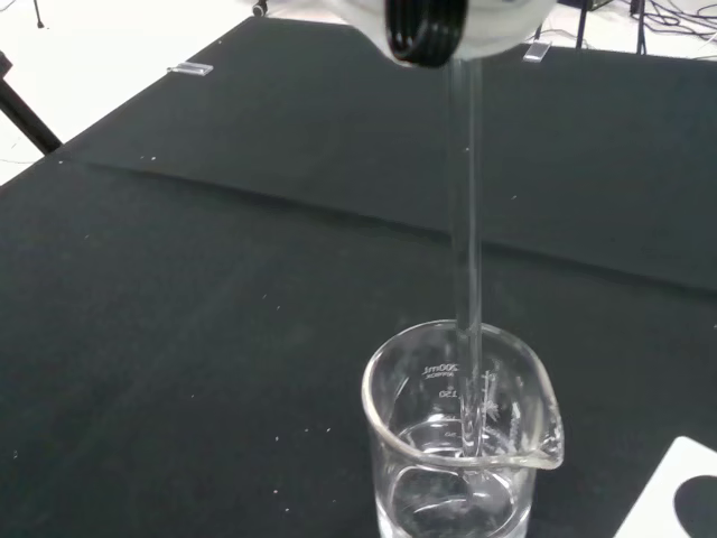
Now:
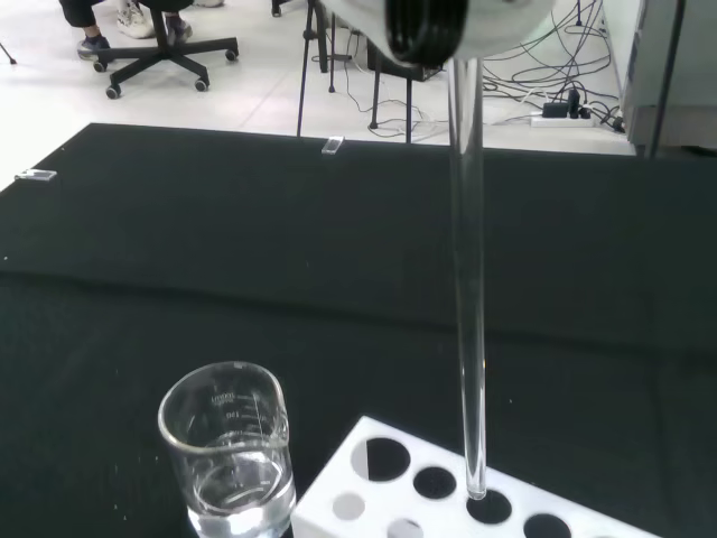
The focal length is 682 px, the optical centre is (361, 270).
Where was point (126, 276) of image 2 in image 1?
[288, 190]
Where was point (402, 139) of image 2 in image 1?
hidden
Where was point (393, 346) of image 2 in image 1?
[645, 316]
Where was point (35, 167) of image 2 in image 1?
[190, 60]
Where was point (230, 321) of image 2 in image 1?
[416, 258]
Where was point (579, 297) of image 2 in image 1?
out of view
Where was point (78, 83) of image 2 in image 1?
out of view
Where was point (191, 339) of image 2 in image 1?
[367, 275]
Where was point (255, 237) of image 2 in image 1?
[444, 156]
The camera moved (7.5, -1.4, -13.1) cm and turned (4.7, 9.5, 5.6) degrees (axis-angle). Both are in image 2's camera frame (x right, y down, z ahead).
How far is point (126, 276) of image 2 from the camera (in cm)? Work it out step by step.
Same point in image 1: (288, 190)
Lens distortion: small
Without the rotation = (288, 190) rotated by (-4.7, -9.5, -5.6) degrees = (166, 258)
Parallax in x = 166 − 126 = 40 px
Pixels from centre = 166 − 361 = -195 px
Depth = (focal length × move right − pixels from centre × move ahead) ÷ parallax = (682 × 7.5 − (-195) × (-13.1)) ÷ 40 = (5115 − 2554.5) ÷ 40 = 2560.5 ÷ 40 = 64.0 cm
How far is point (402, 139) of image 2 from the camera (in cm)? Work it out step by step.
Same point in image 1: hidden, so can't triangulate
Depth ≈ 247.2 cm
